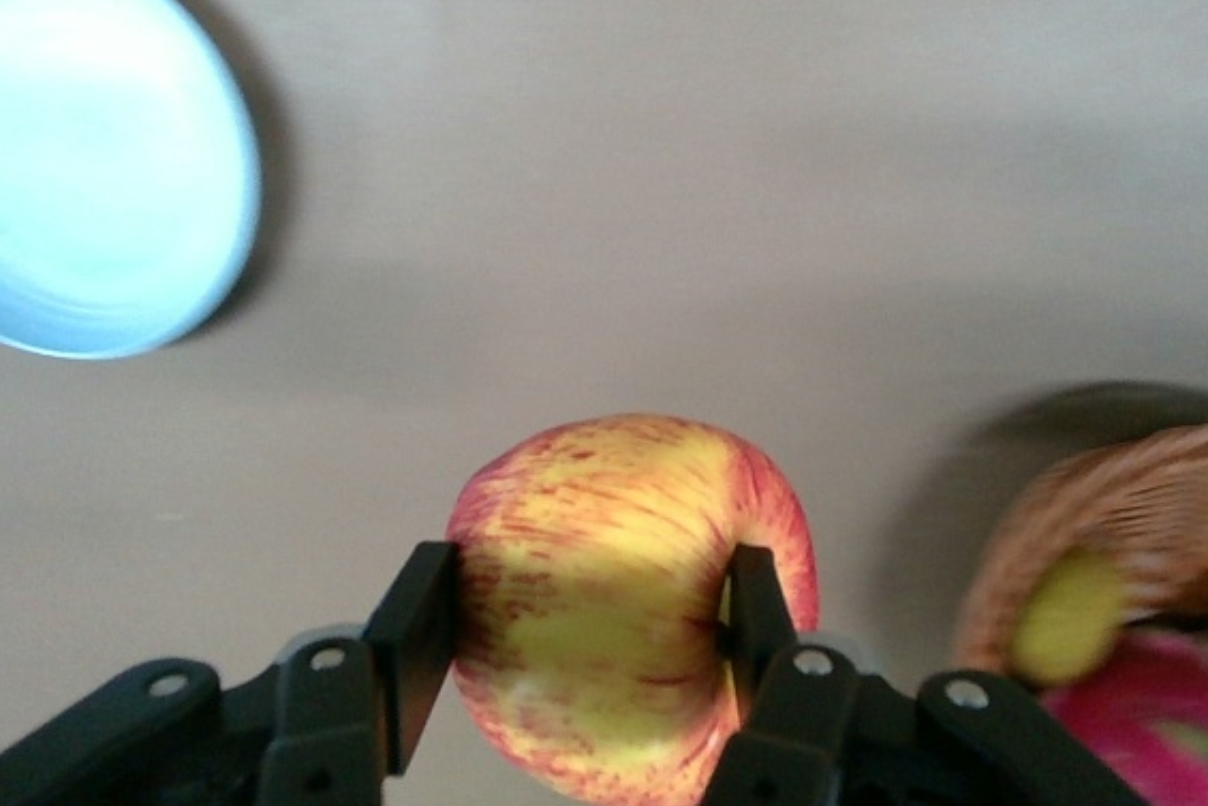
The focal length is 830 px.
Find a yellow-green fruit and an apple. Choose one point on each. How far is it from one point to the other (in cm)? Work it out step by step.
Yellow-green fruit: at (1072, 614), depth ≈ 37.7 cm
Apple: at (597, 535), depth ≈ 13.3 cm
Gap across the image ≈ 22.9 cm
Depth gap = 37.7 - 13.3 = 24.4 cm
Distance = √(gap across the image² + depth gap²) = √(22.9² + 24.4²) = 33.5 cm
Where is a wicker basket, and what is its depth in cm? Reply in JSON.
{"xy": [1157, 499], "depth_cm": 39.4}
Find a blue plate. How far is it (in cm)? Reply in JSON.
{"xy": [107, 172], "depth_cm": 40.5}
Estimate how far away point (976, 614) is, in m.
0.385
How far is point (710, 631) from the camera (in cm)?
13.5
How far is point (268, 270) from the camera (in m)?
0.420
